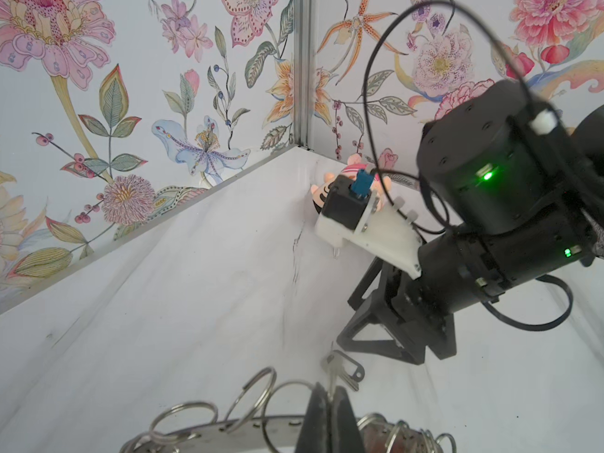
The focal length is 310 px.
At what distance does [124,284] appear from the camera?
46.6 cm

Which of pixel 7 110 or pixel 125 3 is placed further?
pixel 125 3

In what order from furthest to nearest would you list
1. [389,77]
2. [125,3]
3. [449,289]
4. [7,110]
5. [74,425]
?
[389,77] → [125,3] → [7,110] → [74,425] → [449,289]

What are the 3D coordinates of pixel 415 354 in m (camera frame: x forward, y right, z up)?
(0.245, 0.093, -0.098)

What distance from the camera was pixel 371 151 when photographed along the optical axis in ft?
2.60

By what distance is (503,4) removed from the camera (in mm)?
509

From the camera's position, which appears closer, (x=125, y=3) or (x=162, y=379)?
(x=162, y=379)

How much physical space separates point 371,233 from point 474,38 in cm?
51.9

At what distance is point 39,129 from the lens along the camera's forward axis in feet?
1.47

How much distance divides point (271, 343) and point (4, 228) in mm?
382

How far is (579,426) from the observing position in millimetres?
312

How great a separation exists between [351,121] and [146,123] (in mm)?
459

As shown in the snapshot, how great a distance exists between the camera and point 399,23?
0.62 m

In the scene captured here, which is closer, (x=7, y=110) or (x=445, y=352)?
(x=445, y=352)

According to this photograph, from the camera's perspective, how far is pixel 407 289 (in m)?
0.23

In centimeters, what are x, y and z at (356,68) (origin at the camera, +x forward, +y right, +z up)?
(71.8, 13.0, 34.3)

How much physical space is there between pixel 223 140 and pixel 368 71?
1.145 ft

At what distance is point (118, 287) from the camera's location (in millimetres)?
462

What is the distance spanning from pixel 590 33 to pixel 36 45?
0.79 meters

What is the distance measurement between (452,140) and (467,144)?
0.01 m

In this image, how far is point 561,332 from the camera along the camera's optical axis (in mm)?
398

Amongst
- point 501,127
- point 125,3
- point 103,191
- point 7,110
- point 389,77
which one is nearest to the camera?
point 501,127

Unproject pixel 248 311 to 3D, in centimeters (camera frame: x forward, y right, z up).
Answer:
(42.9, -7.0, -10.7)
